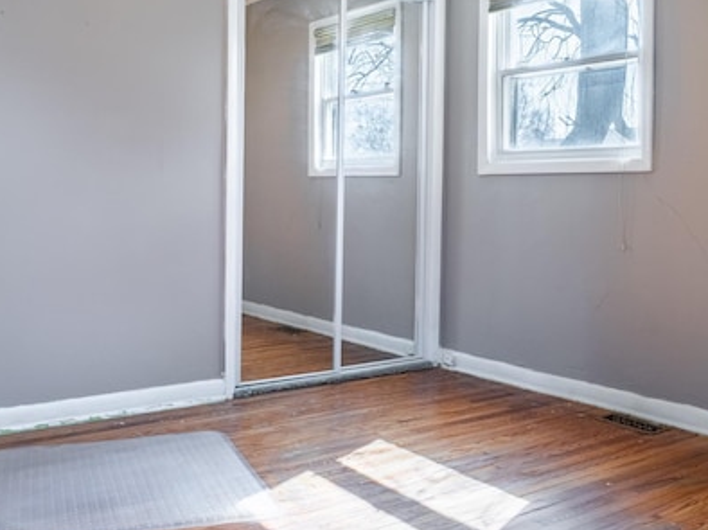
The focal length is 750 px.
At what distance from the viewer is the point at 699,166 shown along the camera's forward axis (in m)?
3.14

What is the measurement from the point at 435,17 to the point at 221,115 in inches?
57.6

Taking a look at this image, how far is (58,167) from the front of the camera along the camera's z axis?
123 inches

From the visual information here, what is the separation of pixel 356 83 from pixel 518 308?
1473mm

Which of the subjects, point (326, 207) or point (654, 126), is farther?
point (326, 207)

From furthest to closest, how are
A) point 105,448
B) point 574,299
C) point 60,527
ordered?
point 574,299, point 105,448, point 60,527

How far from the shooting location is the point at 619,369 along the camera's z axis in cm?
350

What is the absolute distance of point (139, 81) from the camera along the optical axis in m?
3.28

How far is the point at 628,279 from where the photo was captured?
344cm

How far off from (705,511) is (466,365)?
1.90 metres

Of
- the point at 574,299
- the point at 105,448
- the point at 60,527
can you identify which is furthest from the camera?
the point at 574,299

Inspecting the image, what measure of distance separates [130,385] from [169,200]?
846mm

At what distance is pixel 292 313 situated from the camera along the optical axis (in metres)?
4.06

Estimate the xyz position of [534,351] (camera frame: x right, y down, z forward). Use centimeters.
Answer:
(92, 43, 390)

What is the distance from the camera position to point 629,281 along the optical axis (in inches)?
135

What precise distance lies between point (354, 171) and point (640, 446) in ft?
6.40

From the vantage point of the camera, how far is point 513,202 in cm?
394

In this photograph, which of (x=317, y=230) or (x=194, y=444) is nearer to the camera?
(x=194, y=444)

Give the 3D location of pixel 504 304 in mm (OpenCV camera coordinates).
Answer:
(795, 205, 4039)

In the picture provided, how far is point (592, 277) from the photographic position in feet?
11.8

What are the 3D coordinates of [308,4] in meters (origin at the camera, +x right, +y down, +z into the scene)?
(-0.24, -1.38, 3.87)

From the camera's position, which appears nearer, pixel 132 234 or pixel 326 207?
pixel 132 234

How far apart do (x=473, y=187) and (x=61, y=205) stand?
216cm
